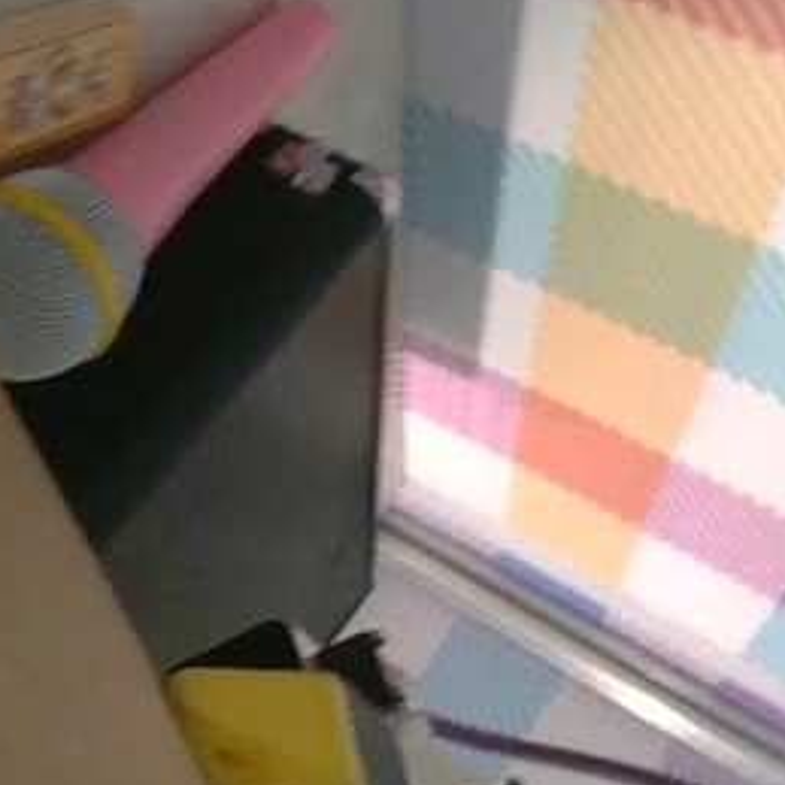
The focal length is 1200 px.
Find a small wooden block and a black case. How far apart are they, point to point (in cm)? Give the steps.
Small wooden block: pixel (31, 74), depth ~ 29.1 cm
Black case: pixel (234, 392), depth ~ 35.8 cm
Difference in the image plane ~ 8.4 cm
Depth difference = 35.8 - 29.1 = 6.7 cm
Total distance = sqrt(difference in the image plane**2 + depth difference**2) = sqrt(8.4**2 + 6.7**2) = 10.7 cm
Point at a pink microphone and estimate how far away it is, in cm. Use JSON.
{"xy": [143, 180], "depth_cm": 32.4}
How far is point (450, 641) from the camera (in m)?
0.88
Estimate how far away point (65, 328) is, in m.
0.30
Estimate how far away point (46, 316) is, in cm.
29.6
